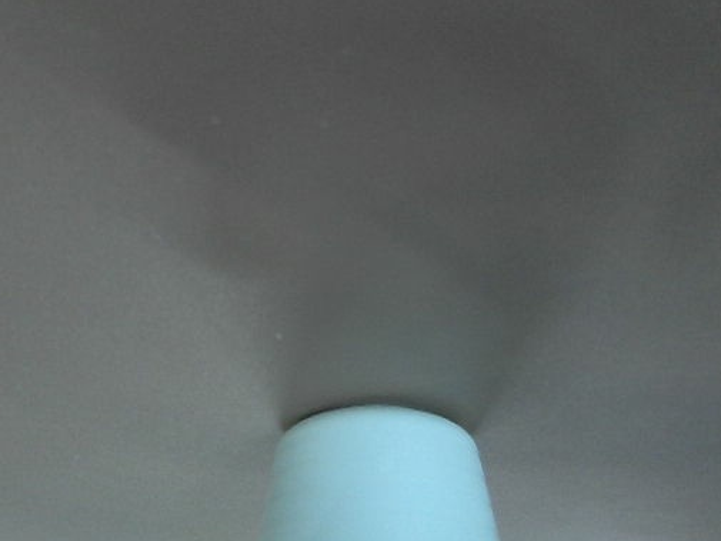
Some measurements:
1. Quick one: depth of the surface at <137, 241>?
I'd say 4.6 inches.
2. Is the surface at <286, 122> in front of the surface at <329, 271>, as seen from the camera?
yes
3. Quick one: how much further out is the surface at <634, 476> than the surface at <400, 286>?
3.8 inches.
4. Distance of the surface at <450, 457> from the lens?
It's roughly 6.7 inches from the lens.
5. Need depth of the surface at <47, 319> from the camera.
Looks like 5.6 inches.
6. Work out how far the surface at <450, 457> is from the surface at <329, 271>.
I'd say 2.8 inches.
